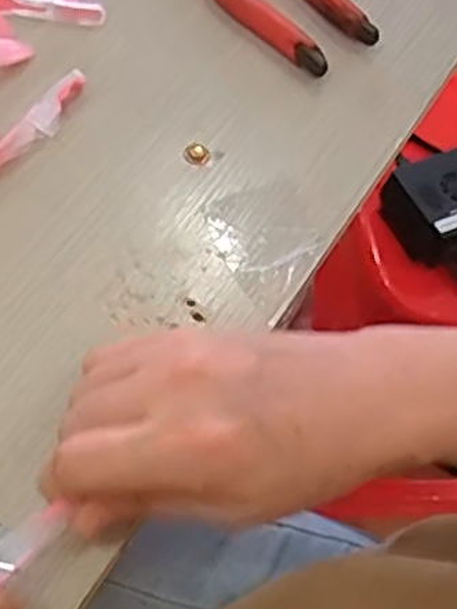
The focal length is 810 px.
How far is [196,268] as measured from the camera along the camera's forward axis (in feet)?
1.118

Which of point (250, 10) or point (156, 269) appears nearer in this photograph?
point (156, 269)

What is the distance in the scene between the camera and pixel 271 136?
38.1cm

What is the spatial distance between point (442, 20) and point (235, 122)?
0.123 meters

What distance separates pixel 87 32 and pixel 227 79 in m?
0.075

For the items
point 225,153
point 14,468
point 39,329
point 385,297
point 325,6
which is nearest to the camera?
point 14,468

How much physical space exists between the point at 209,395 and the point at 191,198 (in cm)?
13.3

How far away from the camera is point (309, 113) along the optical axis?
0.390 m

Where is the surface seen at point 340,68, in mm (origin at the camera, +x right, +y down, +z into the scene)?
(55, -117, 404)

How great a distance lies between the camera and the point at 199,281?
33.8 centimetres

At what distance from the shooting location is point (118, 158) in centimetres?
36.9

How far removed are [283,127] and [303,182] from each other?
35 mm

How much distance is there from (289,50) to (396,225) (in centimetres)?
31.5

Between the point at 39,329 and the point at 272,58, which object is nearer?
the point at 39,329

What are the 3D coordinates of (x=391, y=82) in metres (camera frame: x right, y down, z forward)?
(0.080, -0.109, 0.402)

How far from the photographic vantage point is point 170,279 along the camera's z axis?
0.337 metres

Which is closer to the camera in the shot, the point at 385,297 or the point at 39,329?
the point at 39,329

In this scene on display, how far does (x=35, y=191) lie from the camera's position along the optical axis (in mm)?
352

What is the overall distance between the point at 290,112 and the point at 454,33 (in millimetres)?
96

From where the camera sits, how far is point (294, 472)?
10.27 inches

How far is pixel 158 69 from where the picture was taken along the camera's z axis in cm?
40.2

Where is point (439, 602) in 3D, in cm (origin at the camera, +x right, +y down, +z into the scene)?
(8.4, 11.9, 33.3)

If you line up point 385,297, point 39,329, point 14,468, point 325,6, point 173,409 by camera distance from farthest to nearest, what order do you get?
point 385,297, point 325,6, point 39,329, point 14,468, point 173,409
